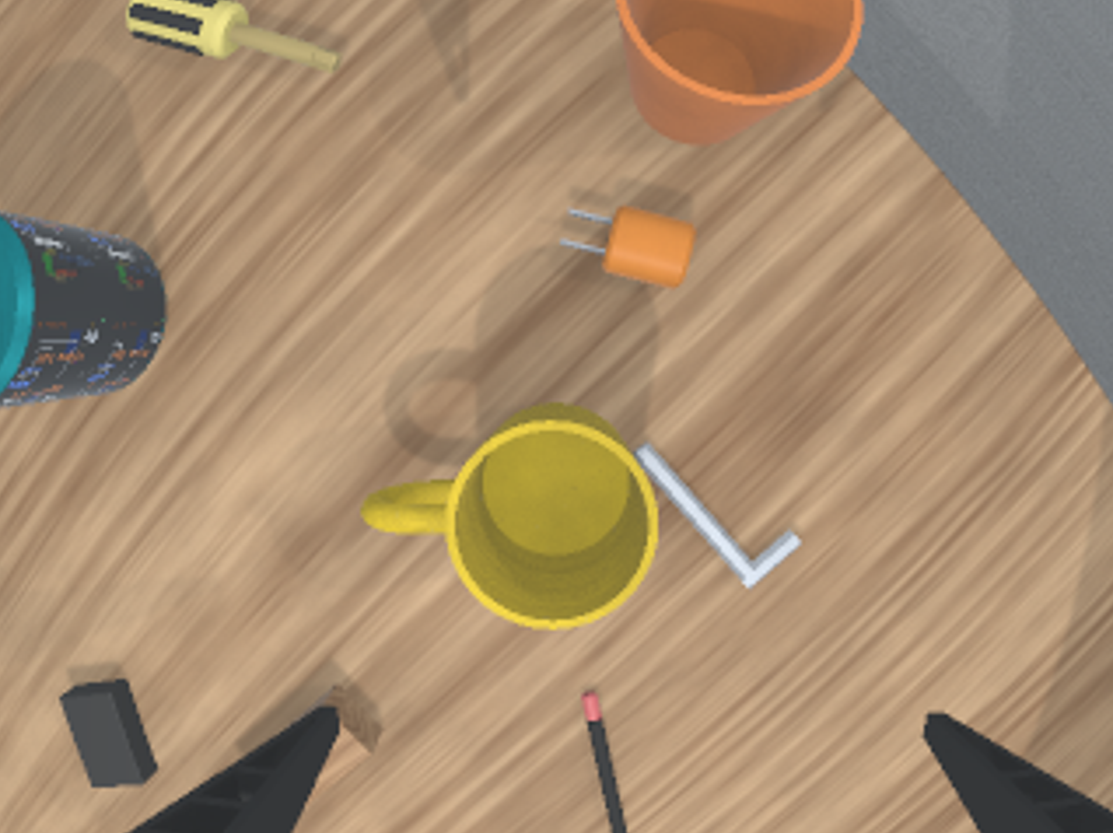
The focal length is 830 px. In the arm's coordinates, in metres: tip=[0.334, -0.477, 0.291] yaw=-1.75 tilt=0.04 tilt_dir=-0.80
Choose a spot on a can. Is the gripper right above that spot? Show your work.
Can: pixel (22, 313)
Spot straight below the gripper: (597, 506)
Offset right in the image: about -0.194 m
Offset up in the image: about 0.082 m
Image right, in the arm's axes = (cos(yaw), sin(yaw)) = (cos(-1.75), sin(-1.75)) = (-0.178, -0.984)
Image up, in the arm's axes = (-sin(yaw), cos(yaw)) = (0.984, -0.178)
Move = offset right * image right + offset up * image up = -0.194 * (-0.178, -0.984) + 0.082 * (0.984, -0.178) = (0.115, 0.176) m
New position = tip + move = (0.334, -0.477) + (0.115, 0.176) = (0.449, -0.301) m
Length of the move = sqrt(0.115^2 + 0.176^2) = 0.210 m
Lined up (within 0.02 m)? 0.210 >= 0.02, so no
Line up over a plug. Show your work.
Plug: pixel (642, 246)
Spot straight below the gripper: (597, 506)
Offset right in the image: about 0.014 m
Offset up in the image: about 0.105 m
Image right, in the arm's axes = (cos(yaw), sin(yaw)) = (cos(-1.75), sin(-1.75)) = (-0.178, -0.984)
Image up, in the arm's axes = (-sin(yaw), cos(yaw)) = (0.984, -0.178)
Move = offset right * image right + offset up * image up = 0.014 * (-0.178, -0.984) + 0.105 * (0.984, -0.178) = (0.101, -0.032) m
New position = tip + move = (0.334, -0.477) + (0.101, -0.032) = (0.435, -0.509) m
Length of the move = sqrt(0.101^2 + (-0.032)^2) = 0.106 m
Lined up already (within 0.02 m)? 0.106 >= 0.02, so no
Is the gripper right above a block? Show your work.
Block: pixel (110, 733)
Spot straight below the gripper: (597, 506)
Offset right in the image: about -0.235 m
Offset up in the image: about -0.113 m
Image right, in the arm's axes = (cos(yaw), sin(yaw)) = (cos(-1.75), sin(-1.75)) = (-0.178, -0.984)
Image up, in the arm's axes = (-sin(yaw), cos(yaw)) = (0.984, -0.178)
Move = offset right * image right + offset up * image up = -0.235 * (-0.178, -0.984) + (-0.113) * (0.984, -0.178) = (-0.069, 0.251) m
New position = tip + move = (0.334, -0.477) + (-0.069, 0.251) = (0.265, -0.226) m
Length of the move = sqrt((-0.069)^2 + 0.251^2) = 0.260 m
Lined up (within 0.02 m)? 0.260 >= 0.02, so no
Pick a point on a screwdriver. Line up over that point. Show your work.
Screwdriver: pixel (211, 26)
Spot straight below the gripper: (597, 506)
Offset right in the image: about -0.165 m
Offset up in the image: about 0.207 m
Image right, in the arm's axes = (cos(yaw), sin(yaw)) = (cos(-1.75), sin(-1.75)) = (-0.178, -0.984)
Image up, in the arm's axes = (-sin(yaw), cos(yaw)) = (0.984, -0.178)
Move = offset right * image right + offset up * image up = -0.165 * (-0.178, -0.984) + 0.207 * (0.984, -0.178) = (0.233, 0.126) m
New position = tip + move = (0.334, -0.477) + (0.233, 0.126) = (0.567, -0.351) m
Length of the move = sqrt(0.233^2 + 0.126^2) = 0.265 m
Lined up already (within 0.02 m)? 0.265 >= 0.02, so no
